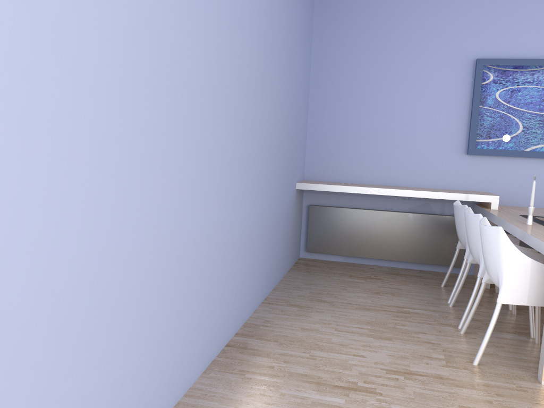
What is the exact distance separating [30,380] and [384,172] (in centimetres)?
410

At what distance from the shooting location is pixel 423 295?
155 inches

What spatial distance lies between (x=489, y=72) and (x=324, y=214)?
207cm

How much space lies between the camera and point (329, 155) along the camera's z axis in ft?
16.2

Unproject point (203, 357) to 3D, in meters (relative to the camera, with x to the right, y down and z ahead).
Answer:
(-0.35, 0.78, 2.40)

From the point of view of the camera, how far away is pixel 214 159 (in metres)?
2.35

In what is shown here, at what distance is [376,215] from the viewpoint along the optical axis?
15.7 ft

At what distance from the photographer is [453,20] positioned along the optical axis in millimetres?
4522

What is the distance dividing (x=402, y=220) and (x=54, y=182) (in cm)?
400

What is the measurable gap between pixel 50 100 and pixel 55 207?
28cm

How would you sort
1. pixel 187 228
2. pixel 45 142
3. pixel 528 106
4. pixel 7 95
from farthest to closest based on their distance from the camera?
pixel 528 106 → pixel 187 228 → pixel 45 142 → pixel 7 95

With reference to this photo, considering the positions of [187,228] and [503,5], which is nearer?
[187,228]

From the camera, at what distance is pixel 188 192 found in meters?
2.07

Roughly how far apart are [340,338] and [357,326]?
26cm

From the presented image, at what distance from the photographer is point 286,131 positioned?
3.96 metres

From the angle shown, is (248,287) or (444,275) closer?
(248,287)

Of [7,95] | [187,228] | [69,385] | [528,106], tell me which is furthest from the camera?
[528,106]

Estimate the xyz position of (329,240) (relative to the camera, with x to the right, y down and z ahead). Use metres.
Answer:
(0.60, 0.39, 4.94)

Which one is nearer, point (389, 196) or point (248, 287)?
point (248, 287)

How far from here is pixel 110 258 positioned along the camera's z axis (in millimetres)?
1499

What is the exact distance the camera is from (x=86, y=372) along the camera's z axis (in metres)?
1.42

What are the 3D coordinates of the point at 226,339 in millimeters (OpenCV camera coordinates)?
(-268, 793, 2752)

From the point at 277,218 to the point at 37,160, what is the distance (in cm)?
279
